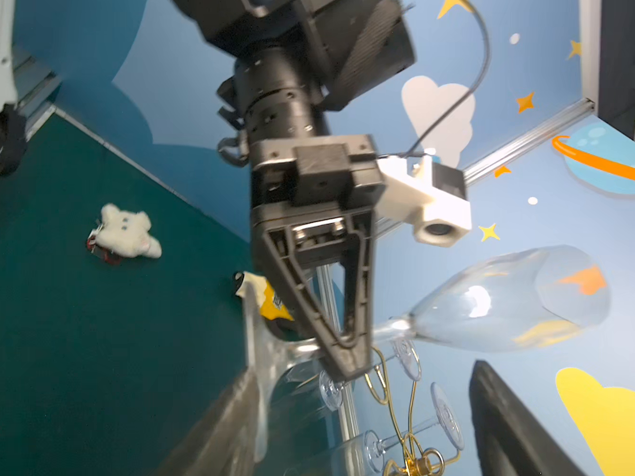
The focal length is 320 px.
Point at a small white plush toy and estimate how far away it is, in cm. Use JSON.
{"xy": [122, 235], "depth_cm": 48.2}
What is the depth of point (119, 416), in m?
0.397
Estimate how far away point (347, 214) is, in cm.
17.9
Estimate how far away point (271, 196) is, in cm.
16.5
